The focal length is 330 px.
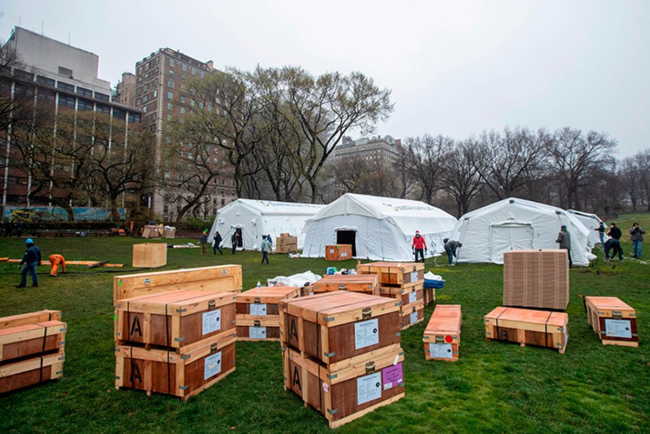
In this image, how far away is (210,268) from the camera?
19.9 ft

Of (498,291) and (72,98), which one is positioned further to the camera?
(72,98)

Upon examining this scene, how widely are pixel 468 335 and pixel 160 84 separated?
7827 cm

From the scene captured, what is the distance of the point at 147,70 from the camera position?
71.9 meters

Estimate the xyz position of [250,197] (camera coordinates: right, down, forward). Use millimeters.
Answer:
(-11805, -3133, 52103)

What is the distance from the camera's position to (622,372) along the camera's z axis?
4557 millimetres

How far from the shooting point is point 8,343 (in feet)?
14.0

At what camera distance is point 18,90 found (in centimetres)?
2686

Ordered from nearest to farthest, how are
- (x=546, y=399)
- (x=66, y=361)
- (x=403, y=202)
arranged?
1. (x=546, y=399)
2. (x=66, y=361)
3. (x=403, y=202)

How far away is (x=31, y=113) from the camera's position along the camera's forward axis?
28.9 meters

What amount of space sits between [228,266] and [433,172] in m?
42.0

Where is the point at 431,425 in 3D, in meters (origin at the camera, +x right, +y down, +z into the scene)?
(1.11, 2.17, 3.39)

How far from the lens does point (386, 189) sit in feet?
174

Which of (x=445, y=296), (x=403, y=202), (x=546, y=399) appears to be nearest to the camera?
(x=546, y=399)

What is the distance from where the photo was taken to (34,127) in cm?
3211

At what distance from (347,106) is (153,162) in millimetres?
25205

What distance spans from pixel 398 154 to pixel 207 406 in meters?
49.4

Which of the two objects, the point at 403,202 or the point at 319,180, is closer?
the point at 403,202

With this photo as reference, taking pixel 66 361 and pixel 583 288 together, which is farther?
pixel 583 288

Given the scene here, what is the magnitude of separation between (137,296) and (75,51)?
93.6 m

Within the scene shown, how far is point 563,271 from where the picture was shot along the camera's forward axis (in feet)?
26.0

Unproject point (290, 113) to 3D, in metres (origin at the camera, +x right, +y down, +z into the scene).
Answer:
(-3.63, -10.74, 34.31)

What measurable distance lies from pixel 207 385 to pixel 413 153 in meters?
44.5
